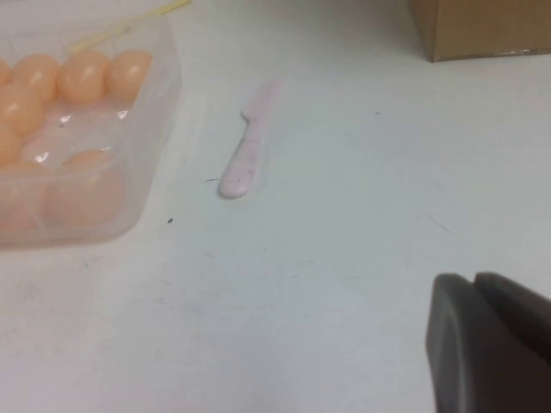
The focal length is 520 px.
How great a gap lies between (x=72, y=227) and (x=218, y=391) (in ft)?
0.488

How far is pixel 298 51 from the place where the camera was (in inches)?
20.12

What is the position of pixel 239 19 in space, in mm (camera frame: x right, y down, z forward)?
(-33, -220, 594)

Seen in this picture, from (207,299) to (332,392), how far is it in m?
0.089

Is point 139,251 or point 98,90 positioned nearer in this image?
point 139,251

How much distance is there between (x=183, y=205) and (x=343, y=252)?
0.120 meters

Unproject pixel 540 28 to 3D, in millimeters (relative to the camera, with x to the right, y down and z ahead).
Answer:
(218, -148, 421)

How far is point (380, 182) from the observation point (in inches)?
13.57

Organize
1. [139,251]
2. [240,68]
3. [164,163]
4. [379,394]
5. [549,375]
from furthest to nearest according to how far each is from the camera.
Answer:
[240,68], [164,163], [139,251], [379,394], [549,375]

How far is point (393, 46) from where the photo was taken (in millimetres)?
488

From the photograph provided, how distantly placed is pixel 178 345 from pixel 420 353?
0.121m

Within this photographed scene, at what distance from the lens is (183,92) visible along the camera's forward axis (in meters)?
0.482

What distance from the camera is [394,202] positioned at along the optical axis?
32.8 cm

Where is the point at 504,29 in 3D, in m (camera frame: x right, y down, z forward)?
(0.191, -0.148, 0.425)

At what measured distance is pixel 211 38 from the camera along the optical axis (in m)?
0.568

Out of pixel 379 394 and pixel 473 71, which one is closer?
pixel 379 394

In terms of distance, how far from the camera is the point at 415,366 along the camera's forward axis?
9.55 inches

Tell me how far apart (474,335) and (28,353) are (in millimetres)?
261

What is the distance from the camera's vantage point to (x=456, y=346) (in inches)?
3.55

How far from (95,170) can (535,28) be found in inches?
14.12

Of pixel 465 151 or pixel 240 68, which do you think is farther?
pixel 240 68

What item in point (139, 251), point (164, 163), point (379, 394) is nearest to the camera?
point (379, 394)

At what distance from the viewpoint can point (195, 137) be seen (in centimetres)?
42.1
